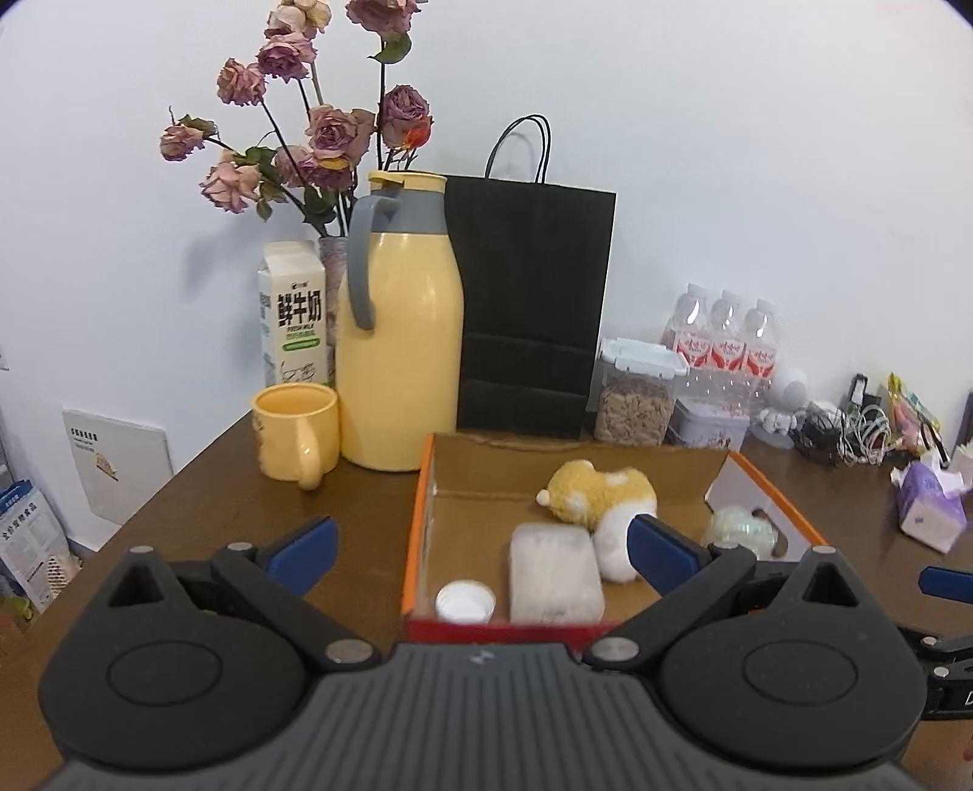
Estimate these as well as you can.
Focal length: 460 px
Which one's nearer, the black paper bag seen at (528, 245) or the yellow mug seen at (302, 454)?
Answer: the yellow mug
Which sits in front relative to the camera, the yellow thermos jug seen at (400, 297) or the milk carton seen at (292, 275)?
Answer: the yellow thermos jug
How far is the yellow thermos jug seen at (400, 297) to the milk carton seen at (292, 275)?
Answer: 17.4 cm
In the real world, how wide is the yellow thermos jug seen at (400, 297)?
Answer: 12.9 cm
